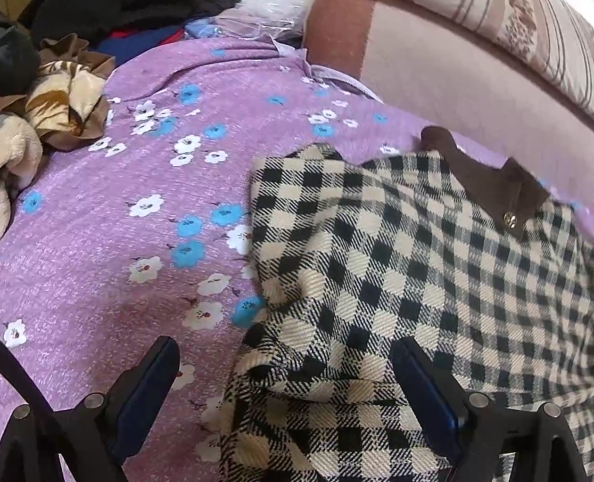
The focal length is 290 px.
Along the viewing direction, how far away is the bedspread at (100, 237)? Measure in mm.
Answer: 176 mm.
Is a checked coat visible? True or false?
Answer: True.
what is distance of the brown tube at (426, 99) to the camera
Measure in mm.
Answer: I don't see a brown tube.
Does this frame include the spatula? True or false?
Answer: False.
